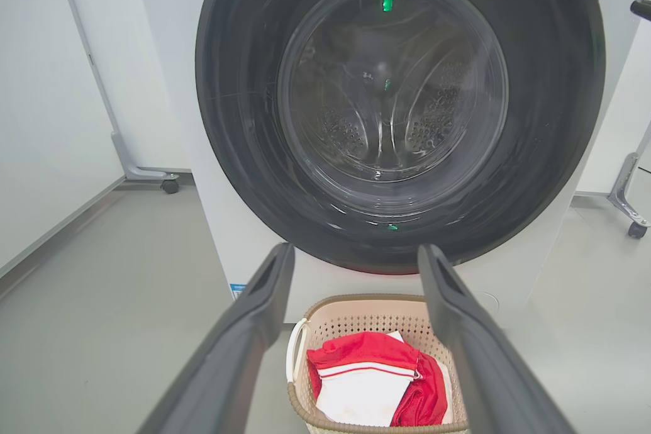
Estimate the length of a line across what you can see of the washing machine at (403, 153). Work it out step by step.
Actual size ≈ 52.7 cm
Edge pixels: (188, 153), (586, 153)
Size in the image = 586 - 188 = 398 px
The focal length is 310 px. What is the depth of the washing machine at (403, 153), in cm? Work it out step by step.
Distance from the camera = focal length · actual size / size in the image = 310 · 52.7 / 398 = 41.0 cm
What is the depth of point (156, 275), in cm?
78.4
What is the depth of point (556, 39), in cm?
31.5
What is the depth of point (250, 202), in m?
0.446
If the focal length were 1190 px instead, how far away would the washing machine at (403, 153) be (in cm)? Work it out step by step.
Distance from the camera = focal length · actual size / size in the image = 1190 · 52.7 / 398 = 157.6 cm
